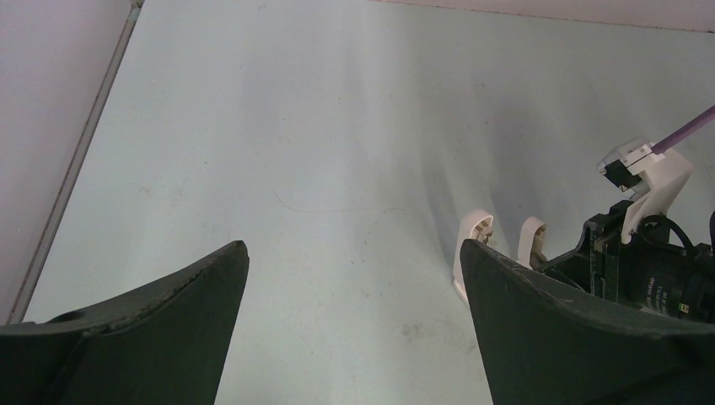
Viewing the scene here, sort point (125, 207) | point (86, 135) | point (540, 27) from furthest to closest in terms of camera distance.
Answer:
point (540, 27)
point (86, 135)
point (125, 207)

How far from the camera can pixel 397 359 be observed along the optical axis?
377 mm

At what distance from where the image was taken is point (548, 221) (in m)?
0.466

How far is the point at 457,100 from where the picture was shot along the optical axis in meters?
0.535

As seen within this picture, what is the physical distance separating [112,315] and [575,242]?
50.2 cm

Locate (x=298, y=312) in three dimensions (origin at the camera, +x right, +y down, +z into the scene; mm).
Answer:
(-66, 116, 386)

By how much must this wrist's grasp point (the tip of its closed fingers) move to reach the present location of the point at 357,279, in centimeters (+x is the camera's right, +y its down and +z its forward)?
(-0.1, 6.8, 25.8)

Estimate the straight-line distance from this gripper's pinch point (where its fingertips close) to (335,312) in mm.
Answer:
262

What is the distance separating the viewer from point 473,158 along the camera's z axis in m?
0.494

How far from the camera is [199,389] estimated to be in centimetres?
10.1

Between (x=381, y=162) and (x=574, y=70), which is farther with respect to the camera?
(x=574, y=70)

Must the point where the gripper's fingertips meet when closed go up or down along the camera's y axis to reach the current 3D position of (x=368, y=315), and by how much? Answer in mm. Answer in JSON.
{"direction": "down", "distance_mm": 103}

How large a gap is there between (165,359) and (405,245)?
1.185ft

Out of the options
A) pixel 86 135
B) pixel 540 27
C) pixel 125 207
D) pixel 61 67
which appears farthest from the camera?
pixel 540 27

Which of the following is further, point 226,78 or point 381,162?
point 226,78

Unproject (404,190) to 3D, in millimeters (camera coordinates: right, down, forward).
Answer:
(56, -17, 462)

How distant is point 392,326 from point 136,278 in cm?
27.9

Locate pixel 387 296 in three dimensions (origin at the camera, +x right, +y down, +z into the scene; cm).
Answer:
(3.0, 10.4, 40.4)

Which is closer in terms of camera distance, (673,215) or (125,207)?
(125,207)

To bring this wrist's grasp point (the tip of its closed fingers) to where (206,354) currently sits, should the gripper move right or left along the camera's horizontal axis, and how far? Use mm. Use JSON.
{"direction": "left", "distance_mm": 43}

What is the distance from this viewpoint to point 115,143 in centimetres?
44.8

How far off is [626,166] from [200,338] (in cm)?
30.7

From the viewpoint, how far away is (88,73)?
49.3cm

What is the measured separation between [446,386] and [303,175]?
287mm

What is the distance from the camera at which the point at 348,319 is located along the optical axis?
38.9cm

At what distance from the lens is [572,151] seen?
51.8 centimetres

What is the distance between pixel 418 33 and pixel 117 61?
1.517ft
